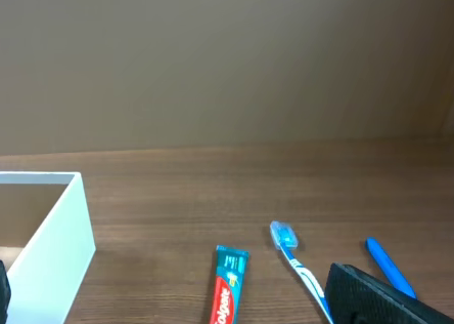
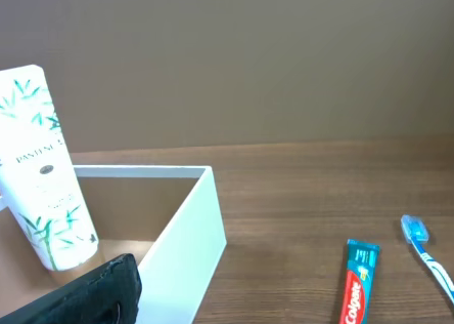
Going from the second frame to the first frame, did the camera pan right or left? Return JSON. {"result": "right"}
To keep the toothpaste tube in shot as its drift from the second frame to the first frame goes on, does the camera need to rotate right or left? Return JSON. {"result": "left"}
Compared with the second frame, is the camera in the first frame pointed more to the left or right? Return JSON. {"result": "right"}
